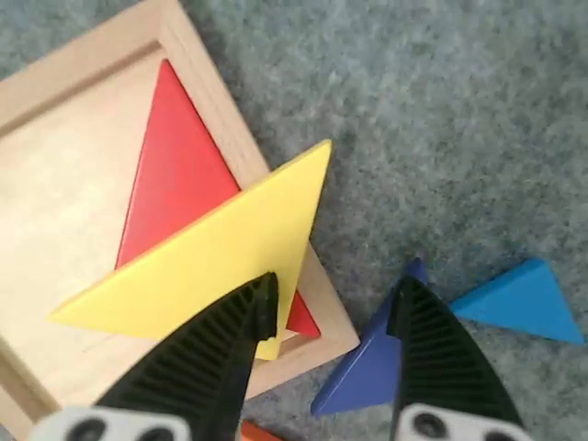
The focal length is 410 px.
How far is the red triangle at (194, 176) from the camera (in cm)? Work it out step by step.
Actual size ≈ 2.9 cm
Edge pixels: (138, 163), (237, 186)
Apparent size = sqrt((237 - 138)^2 + (186 - 163)^2) = 102 px
Depth = focal length * actual size / apparent size = 410 * 2.9 / 102 = 11.7 cm
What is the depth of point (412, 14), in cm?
11.8
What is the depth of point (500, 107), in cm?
12.6
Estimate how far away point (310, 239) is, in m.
0.136
